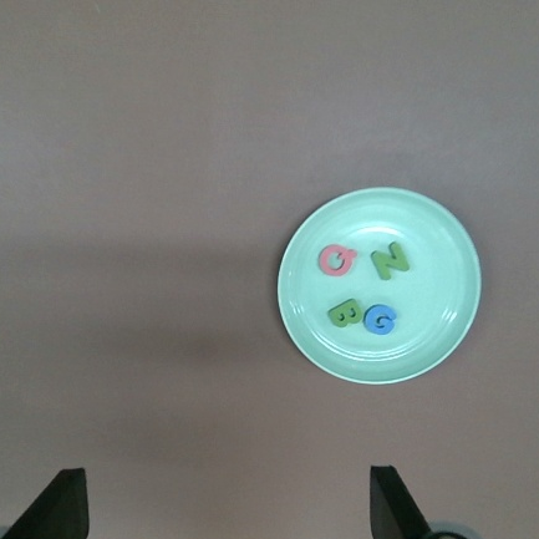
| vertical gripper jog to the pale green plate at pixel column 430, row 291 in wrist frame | 3 cm up |
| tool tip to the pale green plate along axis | 34 cm |
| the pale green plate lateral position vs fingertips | 19 cm right |
